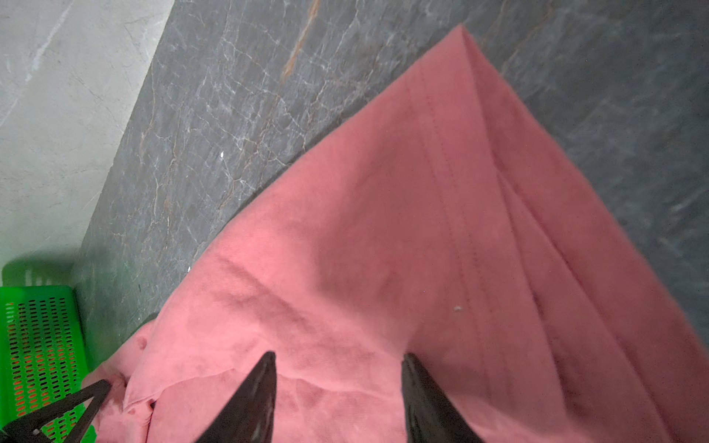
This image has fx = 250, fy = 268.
the spot at x=574, y=26 depth estimate - 8.4cm.
the spot at x=130, y=60 depth estimate - 28.4cm.
the spot at x=374, y=198 depth estimate - 11.2cm.
the spot at x=57, y=160 depth estimate - 33.8cm.
the spot at x=130, y=66 depth estimate - 28.9cm.
the spot at x=274, y=392 depth estimate - 9.4cm.
camera depth of the spot at x=90, y=201 - 41.4cm.
